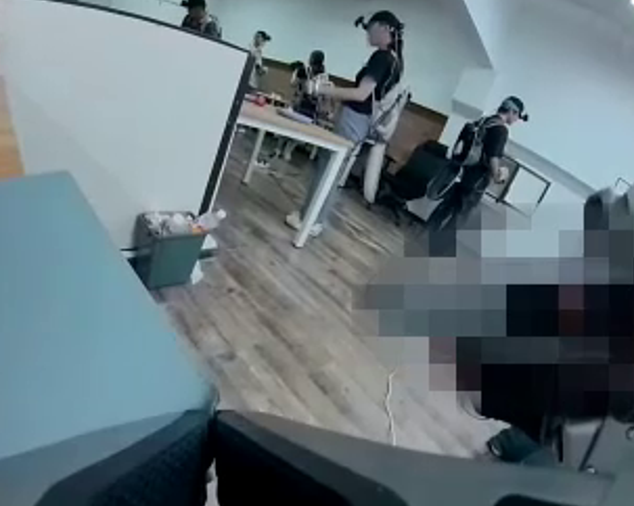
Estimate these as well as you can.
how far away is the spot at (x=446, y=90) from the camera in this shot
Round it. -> Depth: 409 centimetres.
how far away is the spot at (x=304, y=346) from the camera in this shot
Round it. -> Depth: 135 centimetres.
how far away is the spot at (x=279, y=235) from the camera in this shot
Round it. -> Depth: 217 centimetres.
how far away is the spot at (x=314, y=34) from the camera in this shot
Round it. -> Depth: 459 centimetres.
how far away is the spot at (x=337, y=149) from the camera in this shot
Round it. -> Depth: 182 centimetres.
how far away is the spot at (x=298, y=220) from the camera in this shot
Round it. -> Depth: 239 centimetres.
